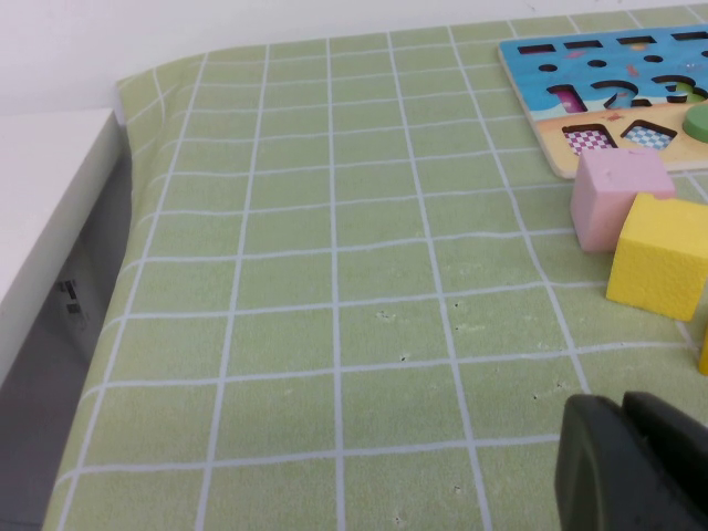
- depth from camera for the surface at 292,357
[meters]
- 0.321 meters
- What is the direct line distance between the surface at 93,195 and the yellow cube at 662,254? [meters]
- 0.417 meters
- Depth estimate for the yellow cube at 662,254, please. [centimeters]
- 30.9 centimeters
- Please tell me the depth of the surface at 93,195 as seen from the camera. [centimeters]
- 53.4 centimeters
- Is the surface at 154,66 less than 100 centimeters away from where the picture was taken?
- Yep
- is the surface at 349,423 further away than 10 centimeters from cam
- Yep
